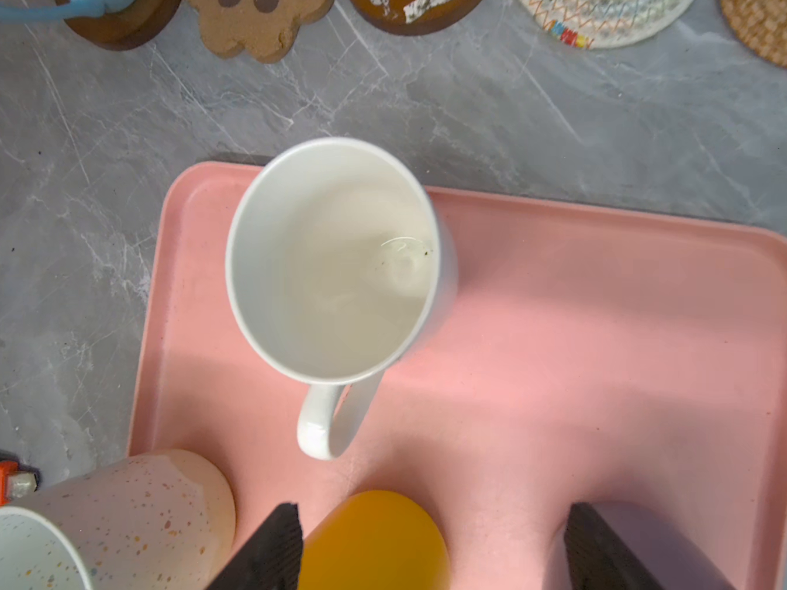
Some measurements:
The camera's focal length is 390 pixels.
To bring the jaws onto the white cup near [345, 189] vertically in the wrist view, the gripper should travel 0.050 m up.
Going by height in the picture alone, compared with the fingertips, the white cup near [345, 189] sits higher.
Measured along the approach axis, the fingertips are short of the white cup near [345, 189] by 0.111 m.
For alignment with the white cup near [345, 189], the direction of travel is left.
